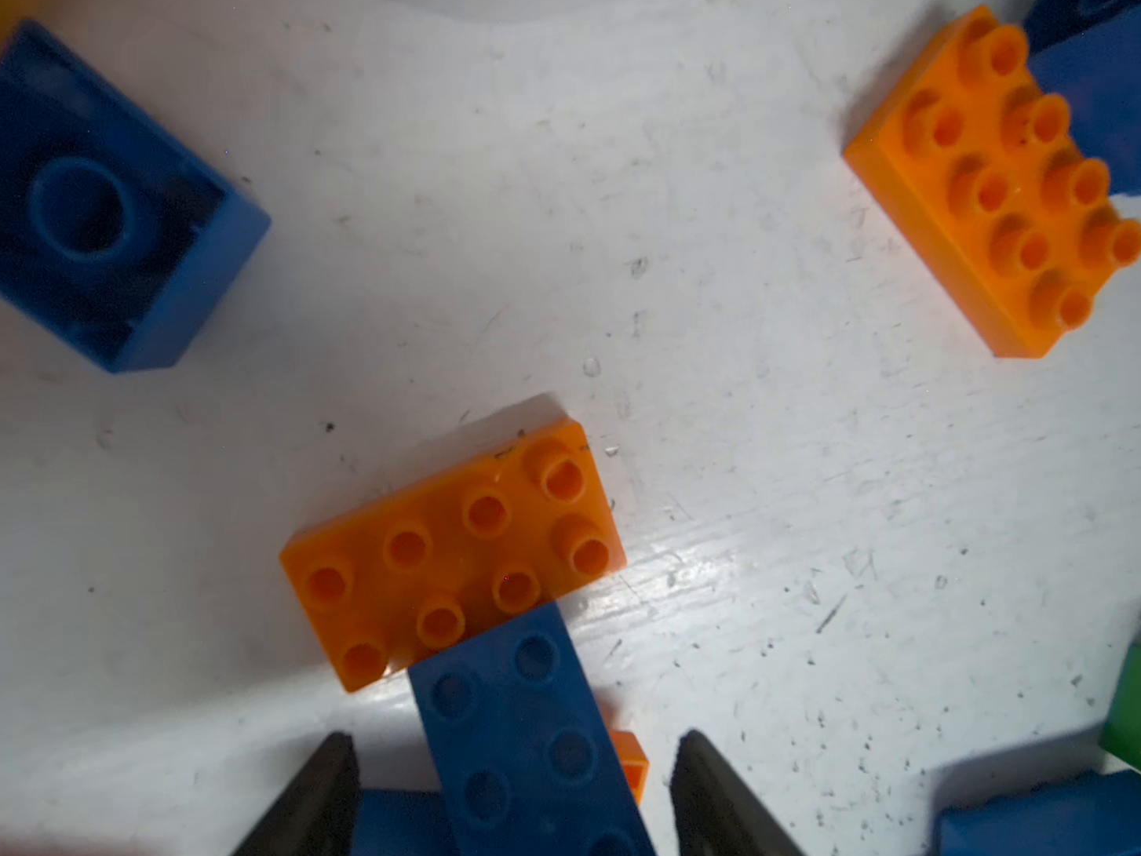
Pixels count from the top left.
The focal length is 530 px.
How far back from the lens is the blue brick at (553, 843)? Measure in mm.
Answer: 92mm
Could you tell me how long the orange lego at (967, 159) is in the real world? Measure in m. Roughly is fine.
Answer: 0.06m
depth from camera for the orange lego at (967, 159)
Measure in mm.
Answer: 108mm
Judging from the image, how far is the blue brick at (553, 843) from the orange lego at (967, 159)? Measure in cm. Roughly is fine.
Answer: 15cm
